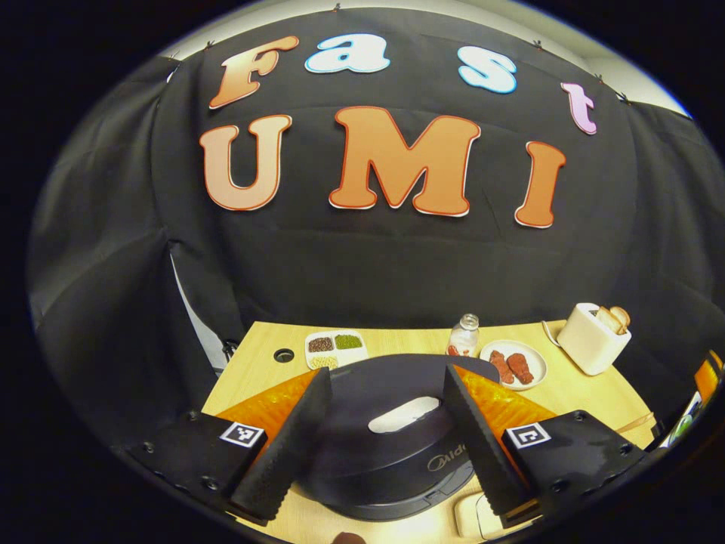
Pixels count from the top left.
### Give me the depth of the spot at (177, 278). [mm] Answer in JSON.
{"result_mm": 736}

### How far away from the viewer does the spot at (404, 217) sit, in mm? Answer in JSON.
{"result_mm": 590}

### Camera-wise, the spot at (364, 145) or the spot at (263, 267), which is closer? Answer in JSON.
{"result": "spot at (364, 145)"}

